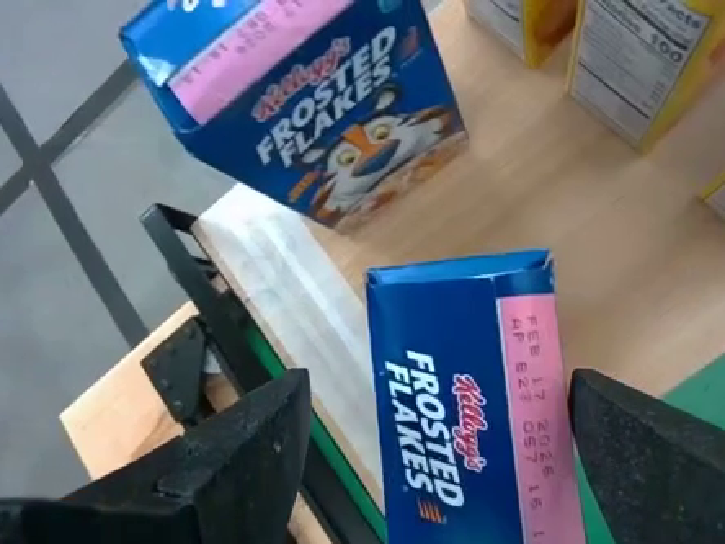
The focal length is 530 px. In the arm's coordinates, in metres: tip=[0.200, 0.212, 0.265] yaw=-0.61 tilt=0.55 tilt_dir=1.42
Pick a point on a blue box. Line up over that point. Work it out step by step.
Blue box: pixel (474, 410)
Spot straight below the gripper: (442, 391)
Error right in the picture ≈ 0.007 m
Error up in the picture ≈ -0.003 m
Picture right, in the arm's axes = (cos(yaw), sin(yaw)) = (cos(-0.61), sin(-0.61)) = (0.820, -0.573)
Picture up, in the arm's axes = (-sin(yaw), cos(yaw)) = (0.573, 0.820)
Move = error right × picture right + error up × picture up = 0.007 × (0.820, -0.573) + (-0.003) × (0.573, 0.820) = (0.004, -0.006) m
Target = tip + move = (0.200, 0.212) + (0.004, -0.006) = (0.204, 0.206) m
Length of the move = √(0.004² + (-0.006)²) = 0.007 m
Lined up before the move (within 0.02 m)? 0.007 < 0.02, so yes
